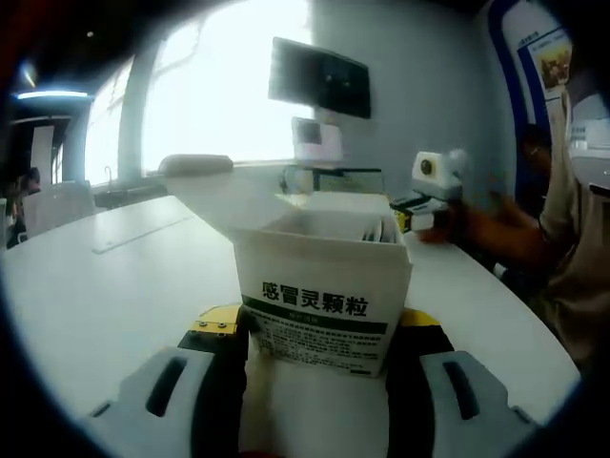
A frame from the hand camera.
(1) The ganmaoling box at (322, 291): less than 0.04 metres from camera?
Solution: no
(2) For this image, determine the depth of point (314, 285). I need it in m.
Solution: 0.08 metres
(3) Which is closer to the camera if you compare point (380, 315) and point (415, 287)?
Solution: point (380, 315)
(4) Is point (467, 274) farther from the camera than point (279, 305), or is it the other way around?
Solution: point (467, 274)
